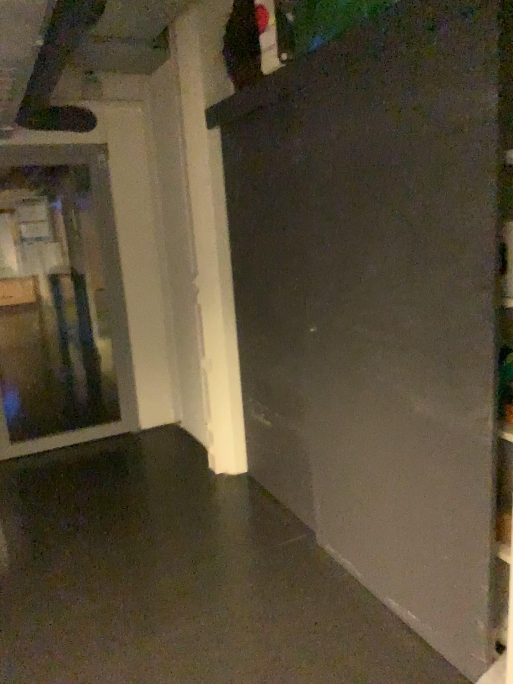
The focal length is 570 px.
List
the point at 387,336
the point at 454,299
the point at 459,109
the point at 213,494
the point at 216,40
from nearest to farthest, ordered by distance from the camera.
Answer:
the point at 459,109
the point at 454,299
the point at 387,336
the point at 216,40
the point at 213,494

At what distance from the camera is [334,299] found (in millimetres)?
2289

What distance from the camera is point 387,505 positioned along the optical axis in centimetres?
215

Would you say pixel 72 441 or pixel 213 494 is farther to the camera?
pixel 72 441

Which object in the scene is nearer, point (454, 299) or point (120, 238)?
point (454, 299)

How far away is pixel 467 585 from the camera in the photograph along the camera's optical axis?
179 cm

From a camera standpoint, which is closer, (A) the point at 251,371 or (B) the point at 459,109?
(B) the point at 459,109

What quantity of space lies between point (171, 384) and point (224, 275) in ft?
4.69

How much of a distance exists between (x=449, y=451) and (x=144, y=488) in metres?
2.09

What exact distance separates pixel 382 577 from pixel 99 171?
3.16 meters

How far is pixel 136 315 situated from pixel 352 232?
2459 millimetres

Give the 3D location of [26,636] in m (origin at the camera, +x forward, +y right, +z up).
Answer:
(2.21, -0.88, -1.16)

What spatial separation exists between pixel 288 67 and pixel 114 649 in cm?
231

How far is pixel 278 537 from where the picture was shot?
277 centimetres

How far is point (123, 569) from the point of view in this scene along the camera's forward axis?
2588 millimetres

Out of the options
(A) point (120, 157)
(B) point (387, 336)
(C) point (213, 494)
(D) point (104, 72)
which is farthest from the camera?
(A) point (120, 157)

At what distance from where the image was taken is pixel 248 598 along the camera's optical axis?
7.67ft

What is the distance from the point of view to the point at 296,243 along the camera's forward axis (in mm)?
2516

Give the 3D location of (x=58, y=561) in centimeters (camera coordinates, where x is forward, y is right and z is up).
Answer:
(269, -92, -106)

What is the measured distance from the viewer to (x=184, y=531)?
2.87 metres

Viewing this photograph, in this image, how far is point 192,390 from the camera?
4051 mm

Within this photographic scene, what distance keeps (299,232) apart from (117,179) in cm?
205

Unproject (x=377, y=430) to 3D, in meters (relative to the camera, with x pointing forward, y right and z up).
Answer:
(2.14, 0.45, -0.36)
